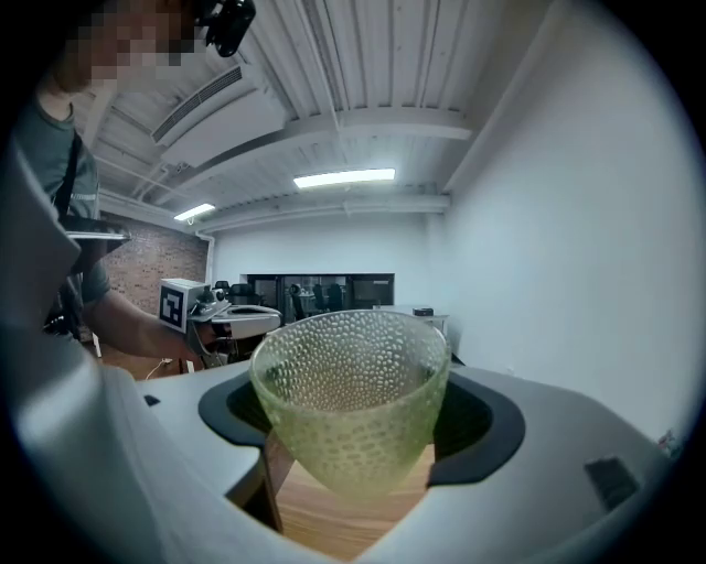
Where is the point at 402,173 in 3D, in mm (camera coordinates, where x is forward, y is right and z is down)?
(2149, 729, -1520)

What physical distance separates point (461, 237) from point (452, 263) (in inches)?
16.23

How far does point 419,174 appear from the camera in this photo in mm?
2135

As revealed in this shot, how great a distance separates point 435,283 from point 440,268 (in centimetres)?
26.0

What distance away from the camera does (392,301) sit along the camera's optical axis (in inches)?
113.47

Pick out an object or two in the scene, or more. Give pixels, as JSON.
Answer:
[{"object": "cup", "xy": [350, 397]}]

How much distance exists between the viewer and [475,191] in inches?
52.04

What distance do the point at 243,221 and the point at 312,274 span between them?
62.78 inches

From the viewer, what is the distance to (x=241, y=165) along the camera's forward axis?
1.808 m

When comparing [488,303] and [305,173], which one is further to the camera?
[305,173]

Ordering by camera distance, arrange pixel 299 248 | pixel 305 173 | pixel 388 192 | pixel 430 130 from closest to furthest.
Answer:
pixel 430 130 → pixel 305 173 → pixel 388 192 → pixel 299 248

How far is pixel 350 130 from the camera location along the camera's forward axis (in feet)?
3.823

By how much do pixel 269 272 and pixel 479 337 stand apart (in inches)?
136.56

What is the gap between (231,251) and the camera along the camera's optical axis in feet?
10.853

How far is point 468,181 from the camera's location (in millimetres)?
1420

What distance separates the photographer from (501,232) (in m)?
1.051

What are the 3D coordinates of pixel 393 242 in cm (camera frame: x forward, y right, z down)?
(273.3, 69.5, -59.0)

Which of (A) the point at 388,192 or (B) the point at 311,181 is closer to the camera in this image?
(B) the point at 311,181
